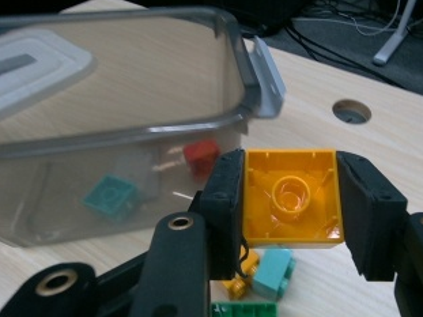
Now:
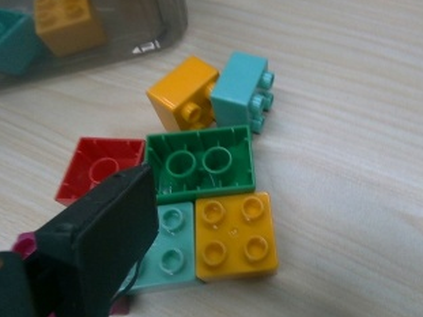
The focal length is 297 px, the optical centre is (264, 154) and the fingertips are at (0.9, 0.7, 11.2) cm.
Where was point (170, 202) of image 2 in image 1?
out of view
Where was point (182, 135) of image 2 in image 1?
[231, 304]
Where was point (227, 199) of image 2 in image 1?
out of view
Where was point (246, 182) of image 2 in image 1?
out of view
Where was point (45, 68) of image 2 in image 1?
[134, 220]
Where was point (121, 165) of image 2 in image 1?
out of view
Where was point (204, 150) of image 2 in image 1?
[243, 312]
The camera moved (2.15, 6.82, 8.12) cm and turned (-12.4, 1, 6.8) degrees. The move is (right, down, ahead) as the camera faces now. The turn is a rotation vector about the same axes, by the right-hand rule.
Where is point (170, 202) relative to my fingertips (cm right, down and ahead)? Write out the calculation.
In image 1: out of view, so can't triangulate
Estimated depth ≈ 12.5 cm
Right of the camera = (x − centre x) × depth ÷ focal length = (170 − 264) × 12.5 ÷ 297 = -4.0 cm
Down from the camera = (y − centre y) × depth ÷ focal length = (202 − 154) × 12.5 ÷ 297 = 2.0 cm
Offset = (right, down, depth) − fingertips = (-4.0, 2.0, 12.5) − (0.9, 0.7, 11.2) = (-4.9, 1.3, 1.3) cm
Between the fingers? maybe
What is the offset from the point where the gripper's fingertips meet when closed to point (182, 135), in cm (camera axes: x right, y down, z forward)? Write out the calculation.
In image 1: (231, 304)
Lens distortion: small
With the camera's turn undone = (231, 304) rotated by (12.4, -1, -6.8) degrees = (242, 233)
Parallax in y = 233 − 135 = 98 px
Pixels from centre = 233 − 154 = 79 px
Depth = (focal length × move down − pixels from centre × move ahead) ÷ parallax = (297 × 6.82 − 79 × 8.12) ÷ 98 = (2025.54 − 641.48) ÷ 98 = 1384.06 ÷ 98 = 14.1 cm
Right of the camera = (x − centre x) × depth ÷ focal length = (182 − 264) × 14.1 ÷ 297 = -3.9 cm
Down from the camera = (y − centre y) × depth ÷ focal length = (135 − 154) × 14.1 ÷ 297 = -0.9 cm
Offset = (right, down, depth) − fingertips = (-3.9, -0.9, 14.1) − (0.9, 0.7, 11.2) = (-4.8, -1.6, 2.9) cm
Between the fingers? no
